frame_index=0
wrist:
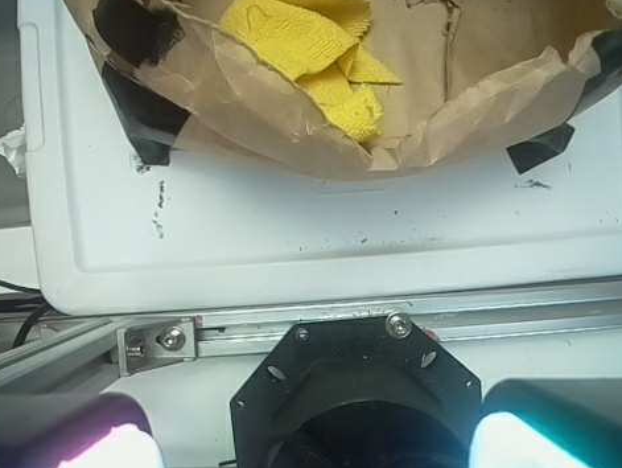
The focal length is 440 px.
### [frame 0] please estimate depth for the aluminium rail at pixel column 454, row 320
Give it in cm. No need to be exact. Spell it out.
Twenty-six centimetres

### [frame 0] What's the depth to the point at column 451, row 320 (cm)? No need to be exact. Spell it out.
Twenty-six centimetres

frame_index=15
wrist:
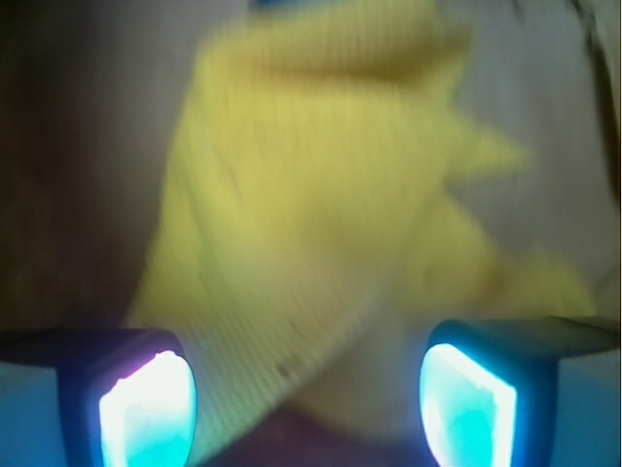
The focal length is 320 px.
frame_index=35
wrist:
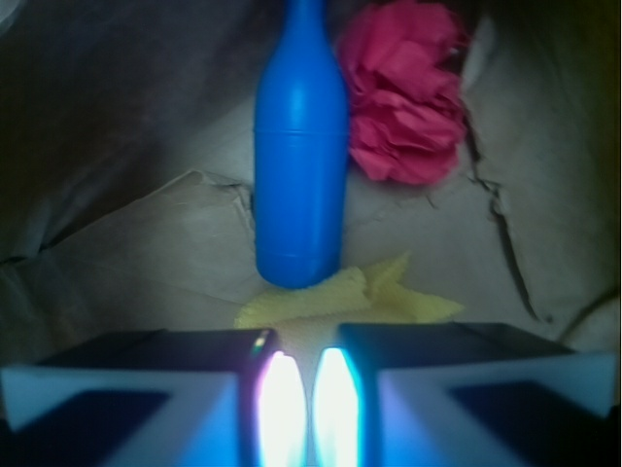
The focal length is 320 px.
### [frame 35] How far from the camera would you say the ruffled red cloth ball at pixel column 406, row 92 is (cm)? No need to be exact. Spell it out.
Twelve centimetres

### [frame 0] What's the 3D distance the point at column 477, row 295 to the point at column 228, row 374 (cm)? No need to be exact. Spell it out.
Sixteen centimetres

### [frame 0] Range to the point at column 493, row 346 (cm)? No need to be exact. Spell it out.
Twenty-six centimetres

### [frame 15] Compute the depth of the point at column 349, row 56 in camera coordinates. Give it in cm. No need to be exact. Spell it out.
Ten centimetres

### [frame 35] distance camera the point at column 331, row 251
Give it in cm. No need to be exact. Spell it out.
Thirteen centimetres

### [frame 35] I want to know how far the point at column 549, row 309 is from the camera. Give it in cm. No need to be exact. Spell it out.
Sixteen centimetres

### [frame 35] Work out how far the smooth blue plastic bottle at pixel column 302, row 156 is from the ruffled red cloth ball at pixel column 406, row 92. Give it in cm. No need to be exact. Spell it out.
Five centimetres

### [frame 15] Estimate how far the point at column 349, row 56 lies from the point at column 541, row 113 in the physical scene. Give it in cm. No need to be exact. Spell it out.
Seven centimetres

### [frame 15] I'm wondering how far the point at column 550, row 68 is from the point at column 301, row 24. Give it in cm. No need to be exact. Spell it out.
Nine centimetres

